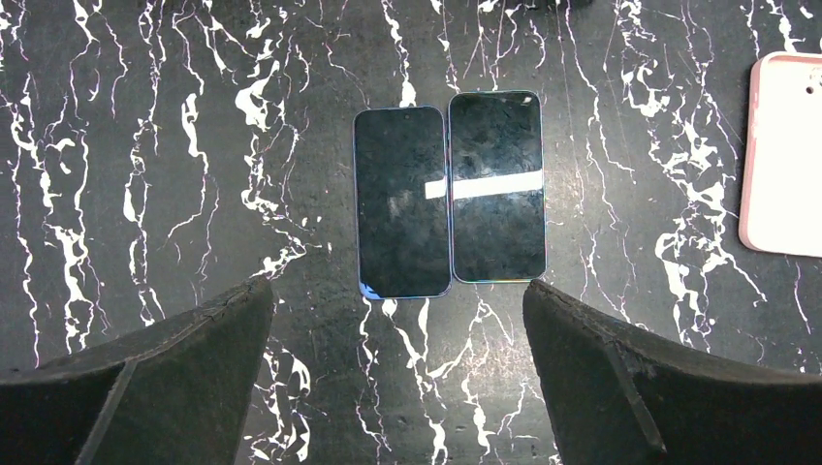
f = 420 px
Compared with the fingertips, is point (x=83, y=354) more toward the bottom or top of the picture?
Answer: bottom
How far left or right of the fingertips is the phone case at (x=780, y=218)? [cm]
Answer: 28.7 to the right
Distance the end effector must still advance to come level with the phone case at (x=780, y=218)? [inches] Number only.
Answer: 5.1
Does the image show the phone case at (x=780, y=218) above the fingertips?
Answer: yes
